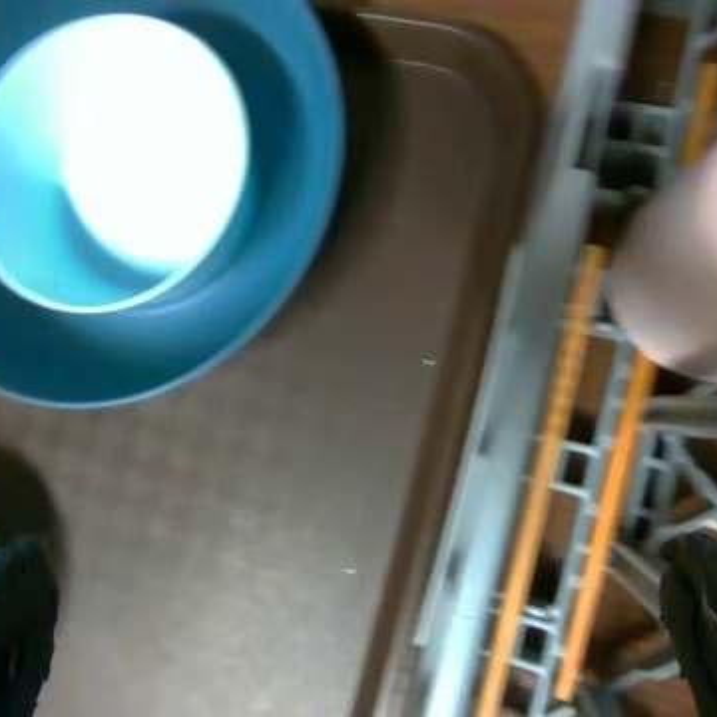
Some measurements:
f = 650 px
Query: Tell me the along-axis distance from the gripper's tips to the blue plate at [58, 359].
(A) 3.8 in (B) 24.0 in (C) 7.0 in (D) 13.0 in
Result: (C)
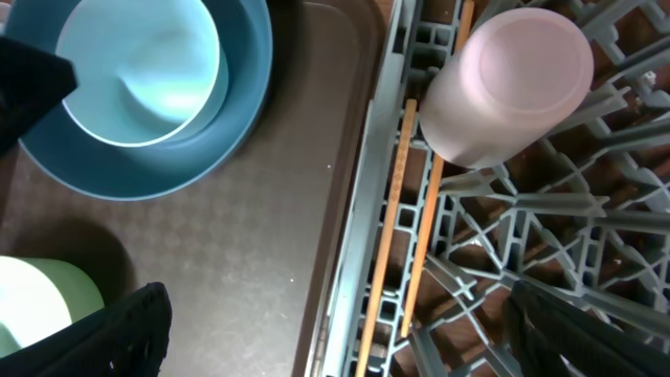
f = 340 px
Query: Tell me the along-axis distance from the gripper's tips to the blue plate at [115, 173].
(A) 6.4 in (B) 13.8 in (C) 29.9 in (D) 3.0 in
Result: (A)
